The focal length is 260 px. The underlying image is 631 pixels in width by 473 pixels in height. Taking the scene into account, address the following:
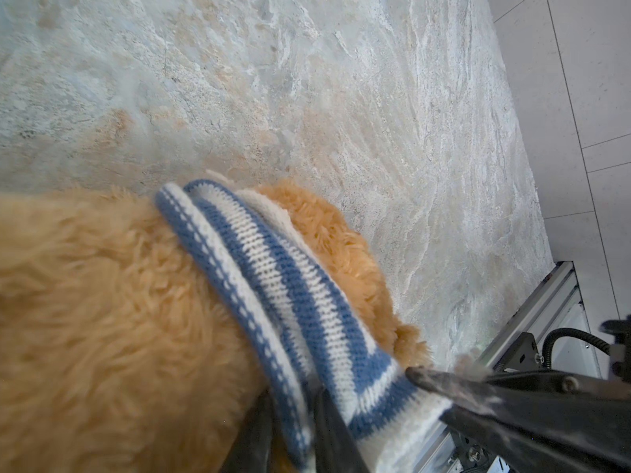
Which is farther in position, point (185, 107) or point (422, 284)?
point (422, 284)

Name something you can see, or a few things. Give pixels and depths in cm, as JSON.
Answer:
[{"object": "ribbed hem", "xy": [286, 287], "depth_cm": 8.1}]

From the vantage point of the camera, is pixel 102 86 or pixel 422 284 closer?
pixel 102 86

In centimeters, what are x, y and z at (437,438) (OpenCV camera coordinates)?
(12.7, 19.9, 27.9)

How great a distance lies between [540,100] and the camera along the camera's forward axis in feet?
1.624

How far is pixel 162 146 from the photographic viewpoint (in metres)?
0.169

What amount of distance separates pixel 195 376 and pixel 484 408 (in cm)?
8.8

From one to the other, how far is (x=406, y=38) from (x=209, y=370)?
379 millimetres

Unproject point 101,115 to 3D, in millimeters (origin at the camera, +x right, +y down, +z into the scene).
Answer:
(-130, -69, 152)

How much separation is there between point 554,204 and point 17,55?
27.77 inches

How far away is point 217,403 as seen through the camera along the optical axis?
0.239ft

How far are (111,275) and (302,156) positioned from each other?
0.183 m

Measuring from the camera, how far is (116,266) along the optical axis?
0.221ft

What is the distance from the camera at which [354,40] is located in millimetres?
279

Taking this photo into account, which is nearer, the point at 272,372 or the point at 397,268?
the point at 272,372

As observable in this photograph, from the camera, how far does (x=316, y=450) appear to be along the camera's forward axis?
6.8cm

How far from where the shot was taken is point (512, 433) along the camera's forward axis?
81mm

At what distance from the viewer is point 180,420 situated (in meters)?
0.067
